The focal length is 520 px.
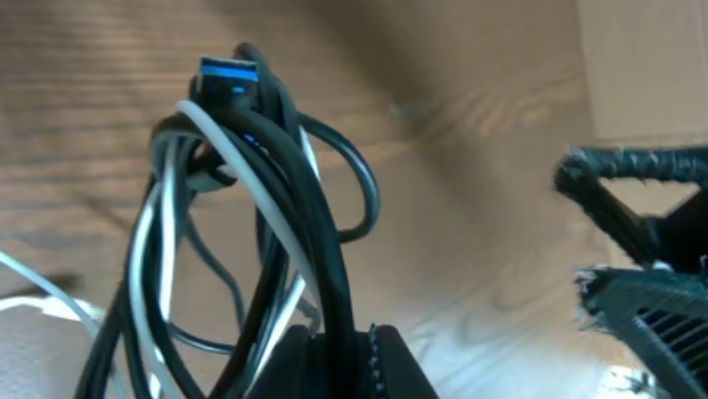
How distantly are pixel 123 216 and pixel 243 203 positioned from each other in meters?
0.08

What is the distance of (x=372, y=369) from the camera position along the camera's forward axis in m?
0.08

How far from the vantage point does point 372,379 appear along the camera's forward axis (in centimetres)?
7.9

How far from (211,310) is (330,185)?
0.14 m

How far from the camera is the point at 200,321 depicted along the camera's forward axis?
0.33 metres

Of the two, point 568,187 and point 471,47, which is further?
point 471,47

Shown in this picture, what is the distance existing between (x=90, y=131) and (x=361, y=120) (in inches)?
8.99

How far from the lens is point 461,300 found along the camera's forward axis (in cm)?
55.9

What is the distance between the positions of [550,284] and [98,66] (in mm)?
640

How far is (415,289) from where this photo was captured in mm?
501

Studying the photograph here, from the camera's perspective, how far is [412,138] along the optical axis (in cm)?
50.4

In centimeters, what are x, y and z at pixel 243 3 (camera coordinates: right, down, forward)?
(-7.9, -13.9, 36.0)

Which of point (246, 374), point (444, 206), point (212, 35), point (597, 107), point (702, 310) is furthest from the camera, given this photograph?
point (597, 107)

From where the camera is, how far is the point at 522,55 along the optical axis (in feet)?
2.26

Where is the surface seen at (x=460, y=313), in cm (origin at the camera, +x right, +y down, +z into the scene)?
(11.2, 12.0, 55.9)

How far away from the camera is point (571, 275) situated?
2.573 feet

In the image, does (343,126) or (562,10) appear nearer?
(343,126)

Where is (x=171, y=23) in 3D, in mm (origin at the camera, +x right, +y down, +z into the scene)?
(-116, -112, 320)

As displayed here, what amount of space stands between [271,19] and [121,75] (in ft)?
0.42

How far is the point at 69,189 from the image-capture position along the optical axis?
0.28 metres

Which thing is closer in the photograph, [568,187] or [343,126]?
[568,187]

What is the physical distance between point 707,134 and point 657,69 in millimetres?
121

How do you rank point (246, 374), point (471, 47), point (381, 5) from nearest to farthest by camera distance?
point (246, 374) < point (381, 5) < point (471, 47)
